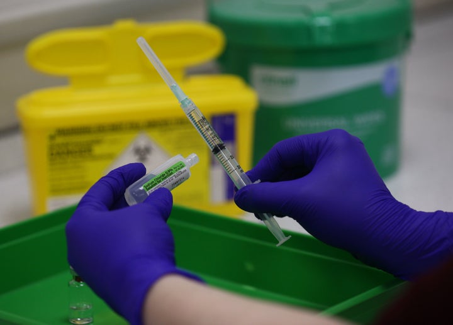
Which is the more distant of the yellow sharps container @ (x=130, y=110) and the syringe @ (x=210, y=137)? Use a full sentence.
Measured from the camera, the farther of the yellow sharps container @ (x=130, y=110) and the syringe @ (x=210, y=137) is the yellow sharps container.

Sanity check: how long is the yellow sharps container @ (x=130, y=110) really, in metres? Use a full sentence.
The object referred to as the yellow sharps container @ (x=130, y=110) is roughly 0.191 meters long.

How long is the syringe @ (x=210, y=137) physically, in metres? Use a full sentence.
Measured end to end, the syringe @ (x=210, y=137) is approximately 0.169 meters.

